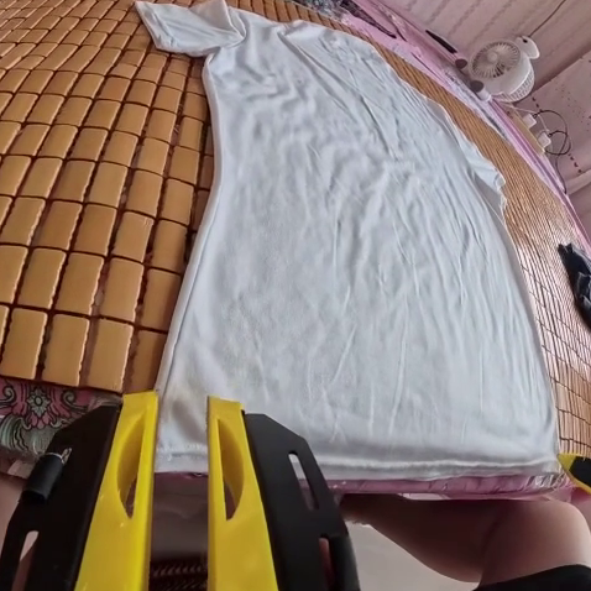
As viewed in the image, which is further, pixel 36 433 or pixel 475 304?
pixel 475 304

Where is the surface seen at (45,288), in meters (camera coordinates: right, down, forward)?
(-0.126, -0.011, 0.150)

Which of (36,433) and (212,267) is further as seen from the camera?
(212,267)

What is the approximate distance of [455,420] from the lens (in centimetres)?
26.9

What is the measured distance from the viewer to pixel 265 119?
0.309 metres

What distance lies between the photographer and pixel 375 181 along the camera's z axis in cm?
34.8

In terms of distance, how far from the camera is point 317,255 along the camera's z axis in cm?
25.7

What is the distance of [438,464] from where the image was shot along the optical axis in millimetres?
255

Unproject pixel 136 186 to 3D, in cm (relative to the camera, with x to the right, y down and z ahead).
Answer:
(-9.6, -7.5, 20.8)

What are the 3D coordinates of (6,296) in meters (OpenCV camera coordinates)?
(-0.145, -0.009, 0.138)

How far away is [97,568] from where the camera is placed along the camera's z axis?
4.5 cm

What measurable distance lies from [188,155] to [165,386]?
0.567ft

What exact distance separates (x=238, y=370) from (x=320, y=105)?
1.059 ft

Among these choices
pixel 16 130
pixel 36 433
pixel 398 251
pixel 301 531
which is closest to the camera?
pixel 301 531

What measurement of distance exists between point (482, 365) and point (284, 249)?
0.734ft

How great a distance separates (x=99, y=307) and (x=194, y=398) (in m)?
0.070

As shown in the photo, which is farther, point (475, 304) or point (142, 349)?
point (475, 304)

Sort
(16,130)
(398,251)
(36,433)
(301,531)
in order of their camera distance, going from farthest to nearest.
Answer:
(398,251) → (16,130) → (36,433) → (301,531)

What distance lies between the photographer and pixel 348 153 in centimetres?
34.8

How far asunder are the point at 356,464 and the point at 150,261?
0.182 m

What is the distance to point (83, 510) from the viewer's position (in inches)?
2.20

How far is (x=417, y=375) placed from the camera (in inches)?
10.29
